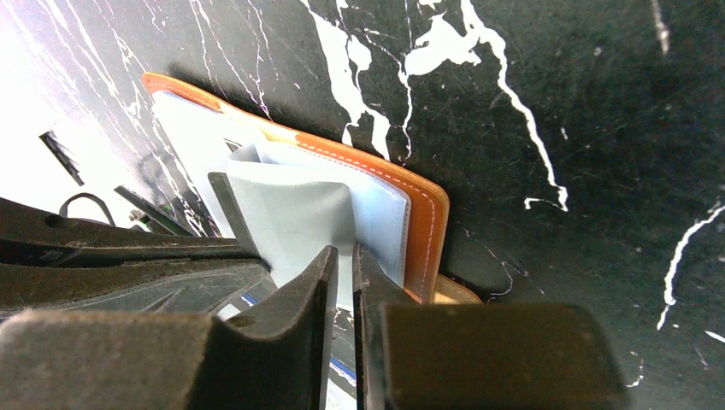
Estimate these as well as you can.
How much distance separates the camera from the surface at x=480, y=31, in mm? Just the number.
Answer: 75
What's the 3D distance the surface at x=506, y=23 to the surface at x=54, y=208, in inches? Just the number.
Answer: 29
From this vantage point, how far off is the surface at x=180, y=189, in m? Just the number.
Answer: 0.27
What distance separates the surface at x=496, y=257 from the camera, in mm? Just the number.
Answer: 111
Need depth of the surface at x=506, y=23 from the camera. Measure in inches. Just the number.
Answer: 3
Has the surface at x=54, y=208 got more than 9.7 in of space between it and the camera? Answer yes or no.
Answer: Yes.
